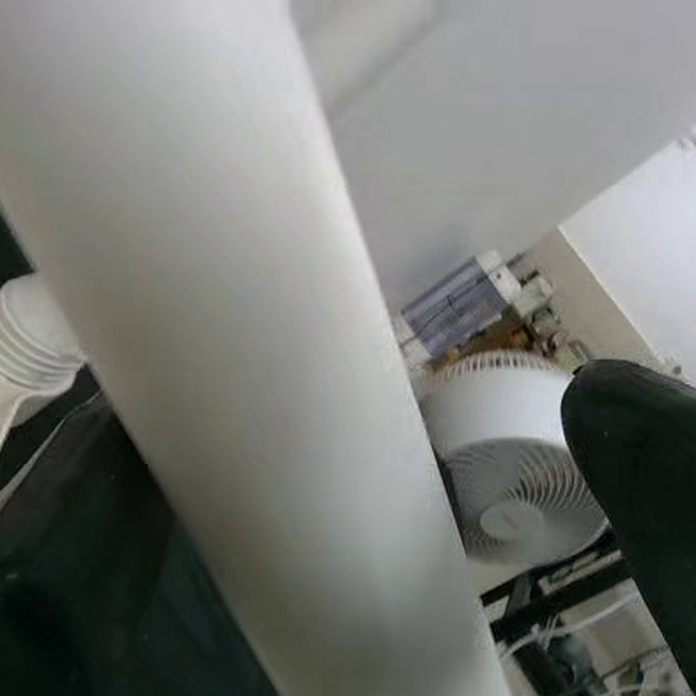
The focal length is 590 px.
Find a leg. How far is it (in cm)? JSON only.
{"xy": [234, 364], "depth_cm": 5.8}
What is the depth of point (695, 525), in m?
0.065
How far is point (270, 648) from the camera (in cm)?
7.9
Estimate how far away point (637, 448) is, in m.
0.078
